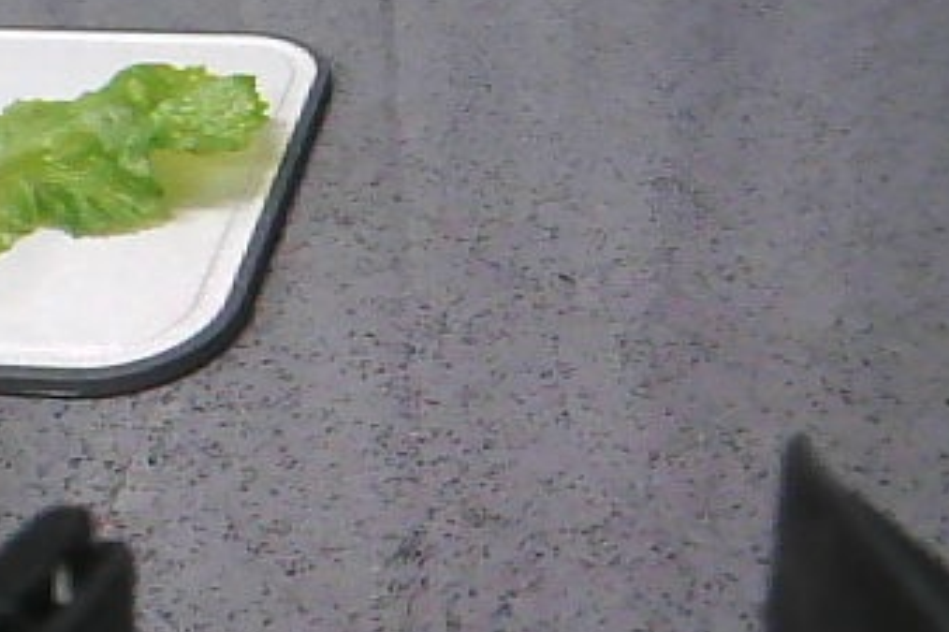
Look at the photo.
The approach-axis offset between the TCP and the lettuce at (46, 164) is 14.7in.
The left/right gap between the gripper fingers and the lettuce at (46, 164) measures 5.5in to the left.
